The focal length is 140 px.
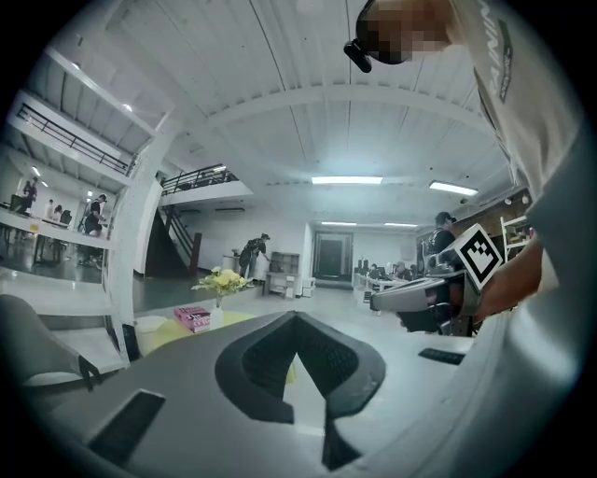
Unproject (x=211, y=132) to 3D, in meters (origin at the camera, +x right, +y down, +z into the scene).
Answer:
(-1.326, -1.611, 1.634)

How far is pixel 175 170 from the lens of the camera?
556.9 cm

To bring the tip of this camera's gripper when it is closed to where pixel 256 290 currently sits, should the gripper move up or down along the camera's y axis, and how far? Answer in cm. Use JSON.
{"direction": "down", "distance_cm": 138.4}

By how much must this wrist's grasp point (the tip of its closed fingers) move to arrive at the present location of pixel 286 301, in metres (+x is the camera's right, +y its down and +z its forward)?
(-0.322, 1.623, 3.437)

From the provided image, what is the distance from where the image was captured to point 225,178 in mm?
4244

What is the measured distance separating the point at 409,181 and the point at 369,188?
35.94 inches

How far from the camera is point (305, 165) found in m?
2.545

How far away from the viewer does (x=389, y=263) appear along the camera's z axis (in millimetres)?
4363

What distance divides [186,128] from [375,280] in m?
4.519

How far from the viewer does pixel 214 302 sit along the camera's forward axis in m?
2.143

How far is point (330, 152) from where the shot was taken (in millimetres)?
2127

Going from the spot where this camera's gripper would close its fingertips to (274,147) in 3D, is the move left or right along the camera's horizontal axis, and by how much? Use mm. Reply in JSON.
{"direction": "left", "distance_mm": 409}

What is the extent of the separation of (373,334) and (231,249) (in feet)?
14.916

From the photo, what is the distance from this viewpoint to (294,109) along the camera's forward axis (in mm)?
1410

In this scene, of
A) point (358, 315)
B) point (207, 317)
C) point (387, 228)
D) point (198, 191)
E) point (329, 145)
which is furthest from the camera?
point (387, 228)

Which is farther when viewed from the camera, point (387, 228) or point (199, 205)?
point (387, 228)

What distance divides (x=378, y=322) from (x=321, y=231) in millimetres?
5259

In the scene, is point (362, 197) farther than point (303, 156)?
Yes

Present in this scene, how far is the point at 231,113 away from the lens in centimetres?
135.6

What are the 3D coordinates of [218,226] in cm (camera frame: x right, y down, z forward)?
(-295.5, -43.1, 479.8)

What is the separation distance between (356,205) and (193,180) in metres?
6.076

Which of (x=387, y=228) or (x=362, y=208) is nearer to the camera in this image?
(x=362, y=208)

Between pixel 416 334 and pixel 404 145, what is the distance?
2921 mm

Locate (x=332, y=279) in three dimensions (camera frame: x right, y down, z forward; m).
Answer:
(1.630, 2.005, 6.527)

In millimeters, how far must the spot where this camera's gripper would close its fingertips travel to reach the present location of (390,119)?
2306

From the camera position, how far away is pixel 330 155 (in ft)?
7.189

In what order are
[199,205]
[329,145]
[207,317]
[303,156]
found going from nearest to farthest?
[207,317] → [329,145] → [303,156] → [199,205]
